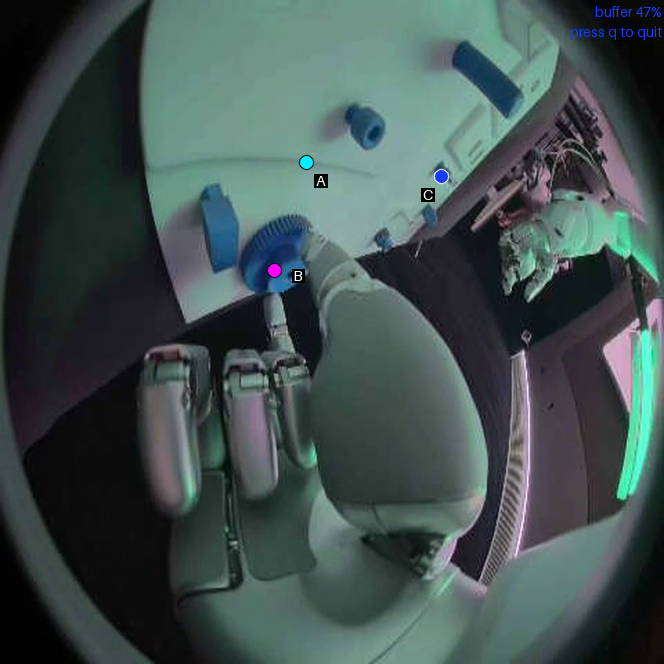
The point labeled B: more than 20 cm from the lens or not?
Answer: no
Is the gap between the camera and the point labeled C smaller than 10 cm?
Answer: no
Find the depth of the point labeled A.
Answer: Somewhere near 8.7 cm.
